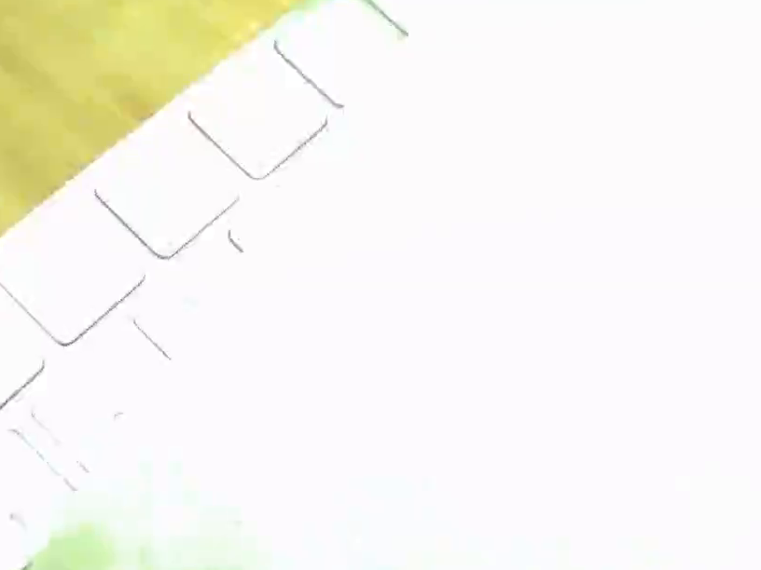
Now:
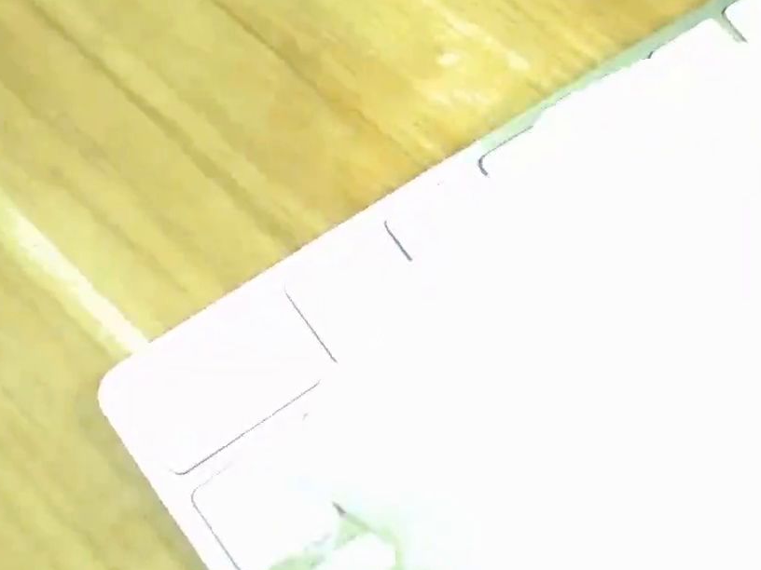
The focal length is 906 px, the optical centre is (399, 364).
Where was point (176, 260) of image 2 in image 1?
out of view
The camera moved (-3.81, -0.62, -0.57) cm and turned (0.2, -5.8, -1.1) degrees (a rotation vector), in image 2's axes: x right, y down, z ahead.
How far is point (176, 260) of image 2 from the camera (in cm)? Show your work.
Match in image 1: out of view, so can't triangulate
Estimated depth ≈ 14.7 cm
